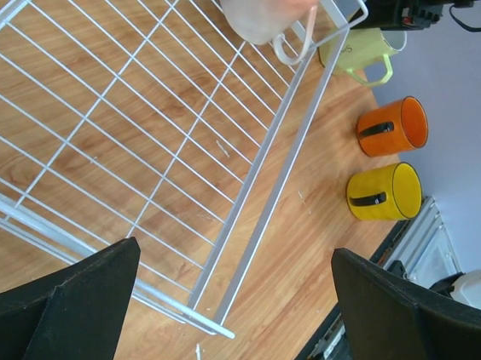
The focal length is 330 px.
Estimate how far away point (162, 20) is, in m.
0.38
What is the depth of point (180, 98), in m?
0.39
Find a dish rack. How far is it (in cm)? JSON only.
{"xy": [58, 234], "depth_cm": 17.7}
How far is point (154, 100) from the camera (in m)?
0.37
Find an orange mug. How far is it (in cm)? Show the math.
Location: (394, 128)
Opposite edges: (359, 143), (426, 117)
Apparent size = √((426 - 359)² + (143 - 117)²) = 72 px
Real size ≈ 11.6 cm
Distance from the camera = focal length × real size / apparent size = 330 × 11.6 / 72 = 53.2 cm
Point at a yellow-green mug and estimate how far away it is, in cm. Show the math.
Location: (382, 193)
Opposite edges: (347, 191), (421, 191)
Apparent size = 421 - 347 = 74 px
Real size ≈ 11.7 cm
Distance from the camera = focal length × real size / apparent size = 330 × 11.7 / 74 = 52.2 cm
